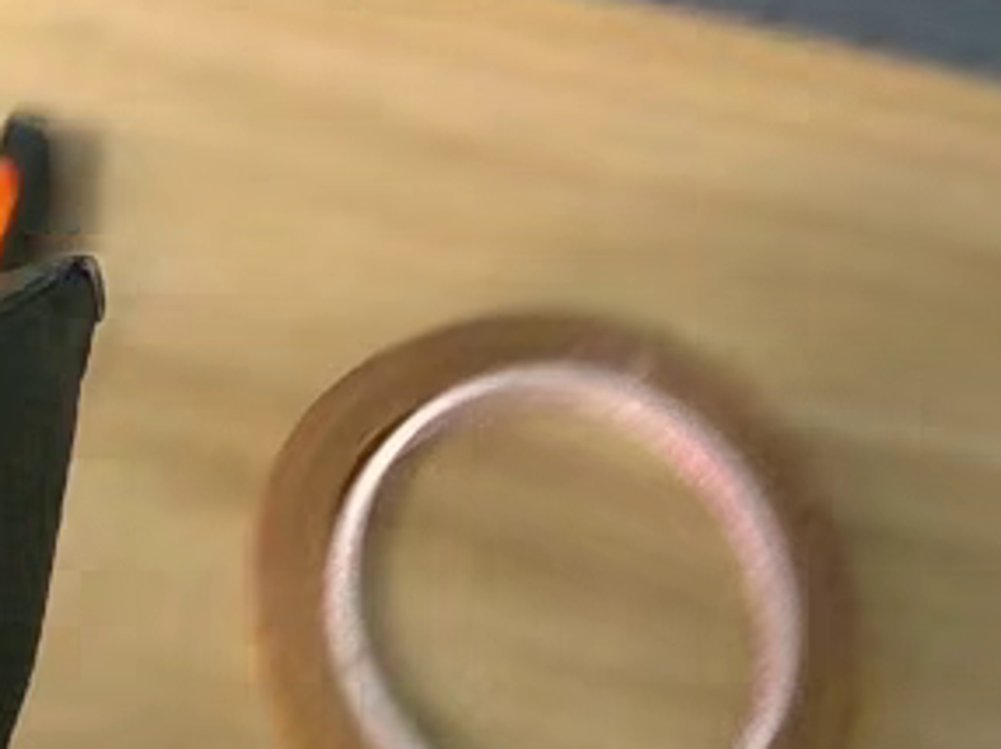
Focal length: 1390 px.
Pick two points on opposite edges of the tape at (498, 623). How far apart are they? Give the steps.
Actual span ≈ 10.8 cm
Edge pixels: (257, 623), (848, 623)
Span in pixels = 848 - 257 = 591 px
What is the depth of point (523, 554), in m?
0.252
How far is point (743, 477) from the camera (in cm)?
26.7
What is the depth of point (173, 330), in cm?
26.2
